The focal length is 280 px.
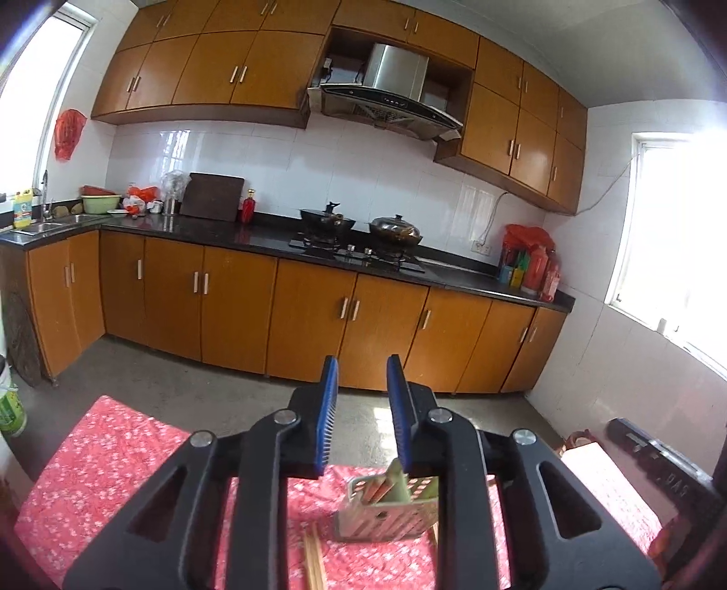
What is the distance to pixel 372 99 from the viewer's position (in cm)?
115.9

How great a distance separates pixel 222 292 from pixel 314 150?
104.5 centimetres

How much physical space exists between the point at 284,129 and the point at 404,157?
81.7cm

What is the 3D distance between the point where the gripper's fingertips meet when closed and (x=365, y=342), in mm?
1332

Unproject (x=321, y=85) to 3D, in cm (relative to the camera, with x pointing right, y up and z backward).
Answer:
(-20.5, 104.8, -108.3)

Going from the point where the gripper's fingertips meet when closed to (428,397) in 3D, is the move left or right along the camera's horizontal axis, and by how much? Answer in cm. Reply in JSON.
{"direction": "right", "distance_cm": 2.3}

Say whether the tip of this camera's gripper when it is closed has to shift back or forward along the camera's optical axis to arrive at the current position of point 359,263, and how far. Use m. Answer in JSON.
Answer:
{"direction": "forward", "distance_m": 1.196}

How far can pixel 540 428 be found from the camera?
1494 mm

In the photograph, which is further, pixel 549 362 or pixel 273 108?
pixel 549 362

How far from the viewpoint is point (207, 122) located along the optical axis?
1411 millimetres

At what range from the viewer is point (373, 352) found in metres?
1.48

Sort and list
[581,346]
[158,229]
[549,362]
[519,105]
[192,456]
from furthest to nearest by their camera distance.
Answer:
1. [549,362]
2. [581,346]
3. [519,105]
4. [158,229]
5. [192,456]

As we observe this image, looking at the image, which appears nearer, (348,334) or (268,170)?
(348,334)

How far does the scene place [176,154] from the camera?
143.8 centimetres

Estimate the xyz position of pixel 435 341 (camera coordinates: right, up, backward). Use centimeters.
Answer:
(40.6, -24.8, -150.6)

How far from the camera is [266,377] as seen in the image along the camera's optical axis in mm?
1476

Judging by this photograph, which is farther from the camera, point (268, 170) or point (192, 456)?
point (268, 170)

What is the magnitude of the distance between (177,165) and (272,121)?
2.449 feet

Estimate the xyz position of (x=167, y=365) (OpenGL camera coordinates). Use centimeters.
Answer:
(-111.2, -39.3, -128.1)

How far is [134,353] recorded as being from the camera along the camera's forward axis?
1231 millimetres

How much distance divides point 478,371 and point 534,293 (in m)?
0.67

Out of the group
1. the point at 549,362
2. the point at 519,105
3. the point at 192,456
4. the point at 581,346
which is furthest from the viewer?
the point at 549,362

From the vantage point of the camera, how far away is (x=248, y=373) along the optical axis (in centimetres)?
147.6

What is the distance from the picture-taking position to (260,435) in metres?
0.07

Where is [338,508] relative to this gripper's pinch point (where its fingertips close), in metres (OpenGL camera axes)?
(-0.035, -0.273, -0.188)

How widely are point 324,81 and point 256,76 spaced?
49.7 cm

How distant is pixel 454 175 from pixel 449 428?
79.39 inches
